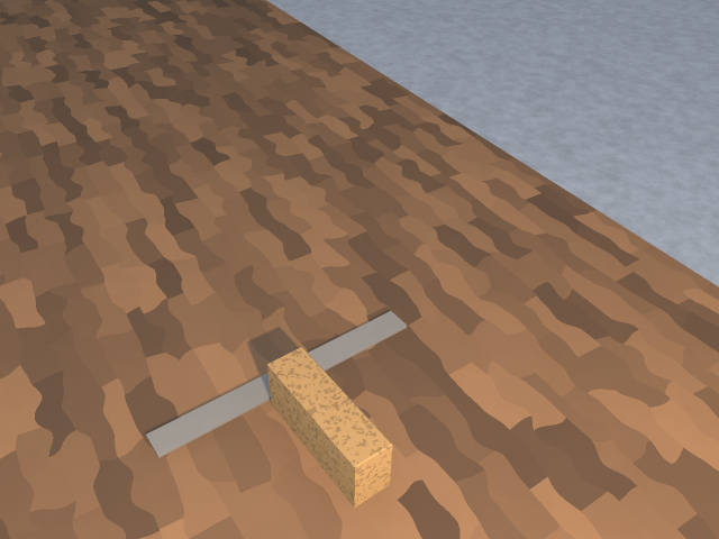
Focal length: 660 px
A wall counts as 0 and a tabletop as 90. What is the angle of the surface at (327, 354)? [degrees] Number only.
90

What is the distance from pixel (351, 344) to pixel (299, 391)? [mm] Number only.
100

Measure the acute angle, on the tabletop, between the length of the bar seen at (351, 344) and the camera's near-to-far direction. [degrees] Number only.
53

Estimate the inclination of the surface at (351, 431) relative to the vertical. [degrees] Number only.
90

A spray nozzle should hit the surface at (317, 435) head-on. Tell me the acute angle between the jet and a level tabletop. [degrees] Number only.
0

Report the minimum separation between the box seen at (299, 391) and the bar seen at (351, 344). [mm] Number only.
5

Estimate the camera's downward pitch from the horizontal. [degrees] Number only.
39

